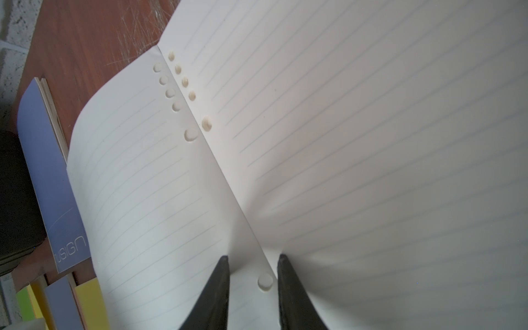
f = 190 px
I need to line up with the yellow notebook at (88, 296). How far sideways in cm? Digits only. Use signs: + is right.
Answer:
-20.9
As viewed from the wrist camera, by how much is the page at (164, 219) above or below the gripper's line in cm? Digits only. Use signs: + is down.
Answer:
-0.7
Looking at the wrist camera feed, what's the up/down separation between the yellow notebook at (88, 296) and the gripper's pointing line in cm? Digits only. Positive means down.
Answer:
15.1
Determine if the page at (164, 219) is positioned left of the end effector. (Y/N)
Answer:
Y
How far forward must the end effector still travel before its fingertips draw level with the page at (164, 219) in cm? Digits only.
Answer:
2.6
